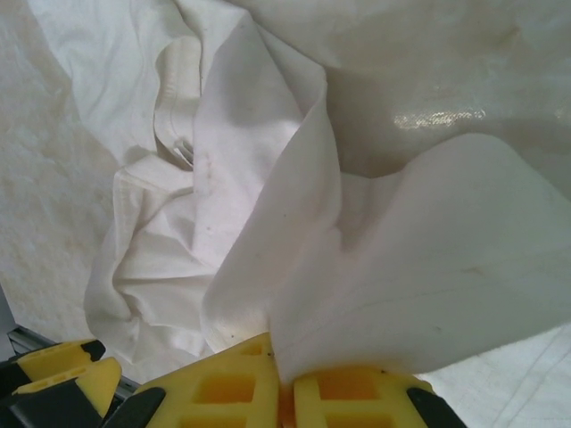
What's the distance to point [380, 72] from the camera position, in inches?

7.4 inches

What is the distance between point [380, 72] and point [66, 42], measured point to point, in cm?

27.5 centimeters

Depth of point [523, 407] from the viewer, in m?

0.210 meters

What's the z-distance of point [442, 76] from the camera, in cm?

17.5 centimeters

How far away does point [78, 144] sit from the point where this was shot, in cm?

35.1 centimeters

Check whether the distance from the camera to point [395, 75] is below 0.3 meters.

yes

